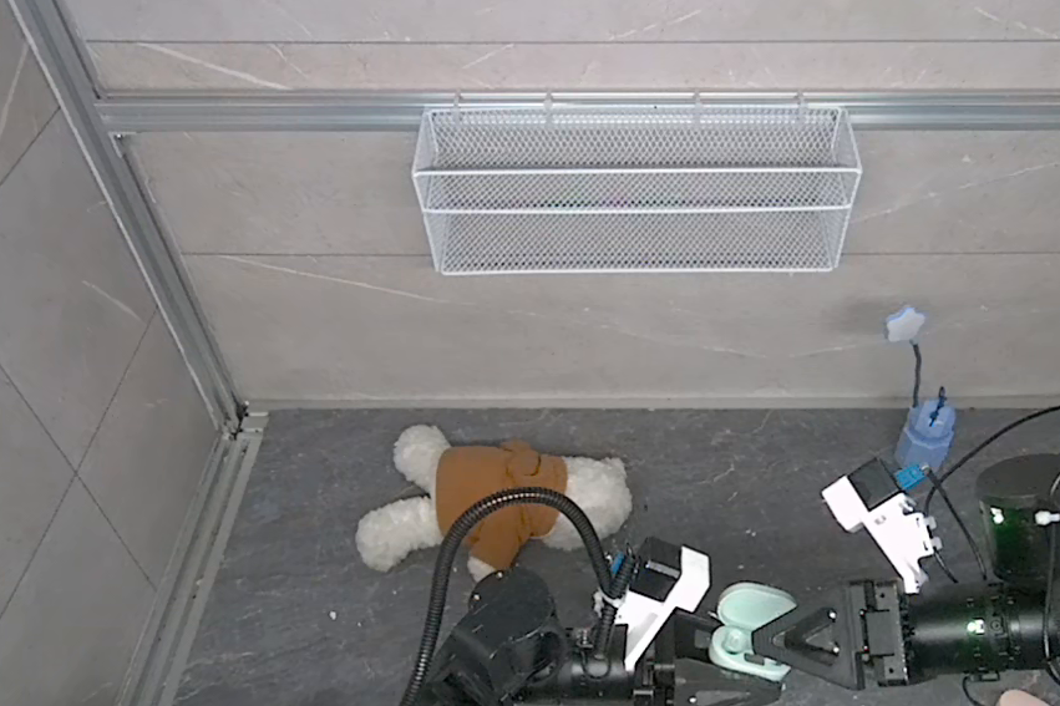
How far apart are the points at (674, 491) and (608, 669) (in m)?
0.521
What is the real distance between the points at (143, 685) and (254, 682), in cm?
15.2
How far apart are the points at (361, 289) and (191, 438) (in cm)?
32.0
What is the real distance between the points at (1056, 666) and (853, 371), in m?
0.780
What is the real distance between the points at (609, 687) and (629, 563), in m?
0.106
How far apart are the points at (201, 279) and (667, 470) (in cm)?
62.6
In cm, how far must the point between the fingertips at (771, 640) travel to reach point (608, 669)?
11.6
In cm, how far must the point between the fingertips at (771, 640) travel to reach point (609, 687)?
11.9
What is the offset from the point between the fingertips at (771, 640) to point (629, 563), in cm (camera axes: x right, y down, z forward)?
-9.9, -5.7, -4.0
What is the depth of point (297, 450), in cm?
119.0
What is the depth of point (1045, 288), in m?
1.130
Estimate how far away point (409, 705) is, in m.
0.584
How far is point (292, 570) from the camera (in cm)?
106.9
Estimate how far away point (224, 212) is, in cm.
104.7
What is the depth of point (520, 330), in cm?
118.5
